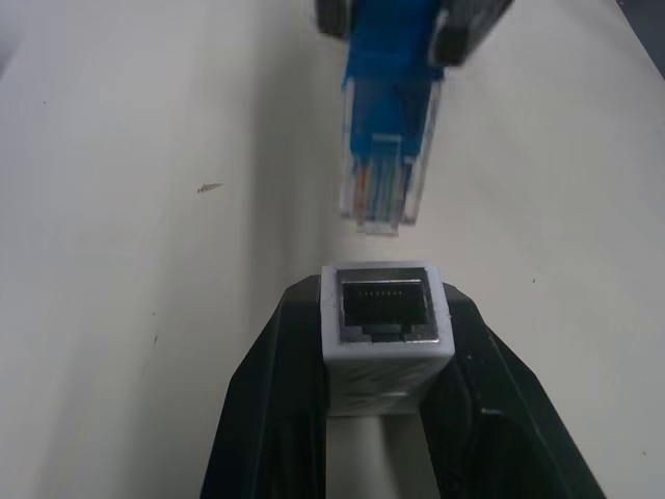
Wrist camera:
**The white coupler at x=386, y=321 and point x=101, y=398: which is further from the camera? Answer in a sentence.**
When the white coupler at x=386, y=321 and point x=101, y=398 are compared by camera distance, the farther is point x=101, y=398.

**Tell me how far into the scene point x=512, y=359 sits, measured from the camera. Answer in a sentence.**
Along the camera's viewing axis, point x=512, y=359 is 2.6 inches out.

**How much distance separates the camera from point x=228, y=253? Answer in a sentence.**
The camera depth at point x=228, y=253 is 4.3 inches.

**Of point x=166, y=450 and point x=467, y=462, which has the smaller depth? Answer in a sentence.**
Of point x=166, y=450 and point x=467, y=462, the shallower in depth is point x=467, y=462.

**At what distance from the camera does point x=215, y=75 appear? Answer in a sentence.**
Measured from the camera, point x=215, y=75 is 5.7 inches away.

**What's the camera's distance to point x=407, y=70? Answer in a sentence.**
Measured from the camera, point x=407, y=70 is 2.4 inches away.

